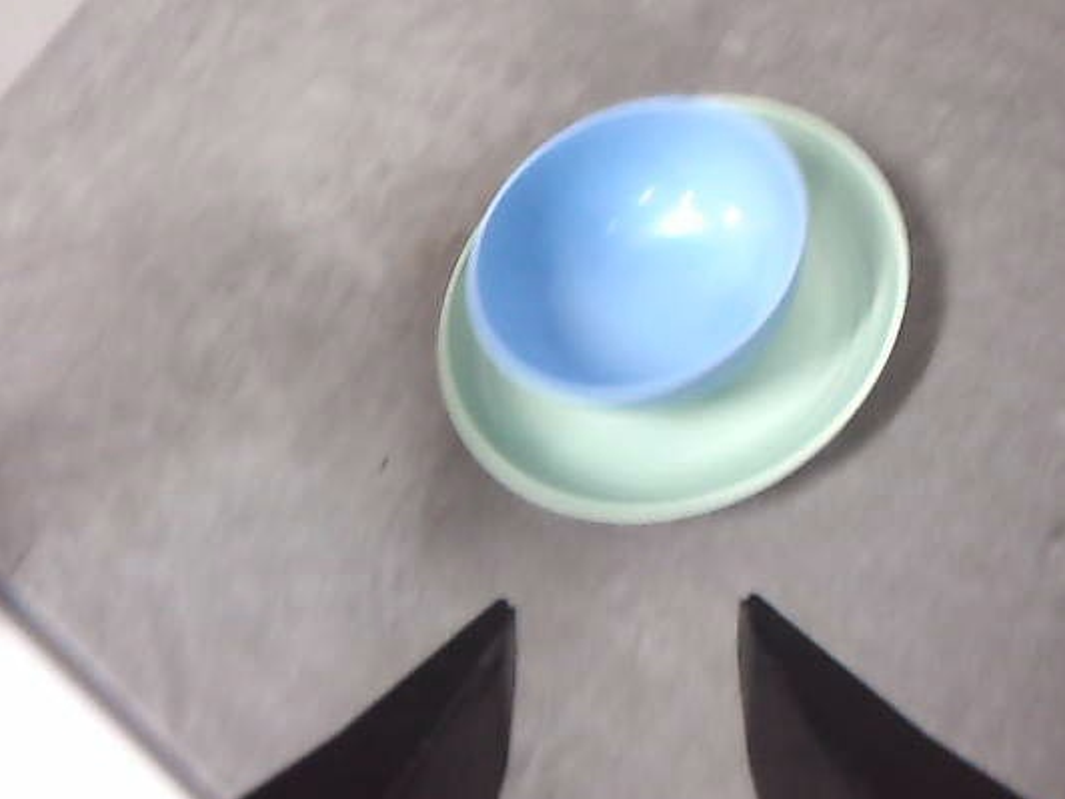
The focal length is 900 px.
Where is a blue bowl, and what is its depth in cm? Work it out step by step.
Location: (639, 253)
Edge pixels: (588, 399), (688, 99)
Size in the image = √((688 − 588)² + (399 − 99)²) = 316 px
Physical size ≈ 12.4 cm
Distance = focal length × physical size ÷ size in the image = 900 × 12.4 ÷ 316 = 35.3 cm
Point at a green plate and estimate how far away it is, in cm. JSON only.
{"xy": [671, 459], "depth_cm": 35.9}
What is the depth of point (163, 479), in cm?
45.1
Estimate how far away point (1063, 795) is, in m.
0.28
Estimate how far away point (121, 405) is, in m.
0.48
